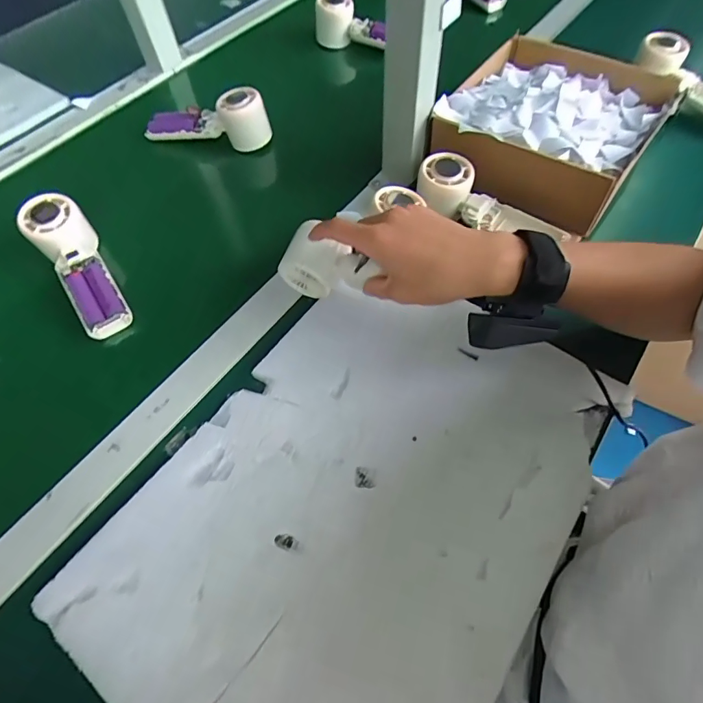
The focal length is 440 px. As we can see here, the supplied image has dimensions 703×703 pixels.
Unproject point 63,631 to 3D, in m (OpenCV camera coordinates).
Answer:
(-0.195, 0.189, 0.299)

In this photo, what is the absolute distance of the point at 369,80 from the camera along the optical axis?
27.58 inches

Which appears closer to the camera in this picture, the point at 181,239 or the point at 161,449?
the point at 161,449

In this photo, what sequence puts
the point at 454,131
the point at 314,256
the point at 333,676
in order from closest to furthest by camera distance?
1. the point at 333,676
2. the point at 314,256
3. the point at 454,131

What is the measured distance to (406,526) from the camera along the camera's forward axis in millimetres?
327

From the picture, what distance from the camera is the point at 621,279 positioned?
335 millimetres

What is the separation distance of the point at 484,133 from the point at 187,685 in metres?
0.53

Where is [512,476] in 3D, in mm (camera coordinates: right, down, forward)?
(124, 96, 341)

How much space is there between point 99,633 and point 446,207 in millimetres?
472

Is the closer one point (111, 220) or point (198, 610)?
point (198, 610)

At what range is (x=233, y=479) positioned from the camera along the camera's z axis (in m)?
0.35

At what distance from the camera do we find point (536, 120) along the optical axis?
0.46 meters

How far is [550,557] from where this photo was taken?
12.09 inches

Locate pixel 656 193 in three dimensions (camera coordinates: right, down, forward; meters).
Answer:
(0.438, -0.227, 0.637)

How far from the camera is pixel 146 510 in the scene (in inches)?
13.27

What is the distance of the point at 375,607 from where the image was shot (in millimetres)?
305

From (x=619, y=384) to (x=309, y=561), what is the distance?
297mm

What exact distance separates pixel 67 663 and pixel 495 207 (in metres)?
0.52

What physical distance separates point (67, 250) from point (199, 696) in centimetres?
41.2

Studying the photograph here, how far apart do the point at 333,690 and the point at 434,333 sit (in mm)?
275

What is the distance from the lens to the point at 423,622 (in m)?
0.30

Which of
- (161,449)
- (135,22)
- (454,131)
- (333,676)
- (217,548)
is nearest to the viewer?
(333,676)

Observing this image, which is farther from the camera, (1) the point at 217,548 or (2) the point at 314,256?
(2) the point at 314,256
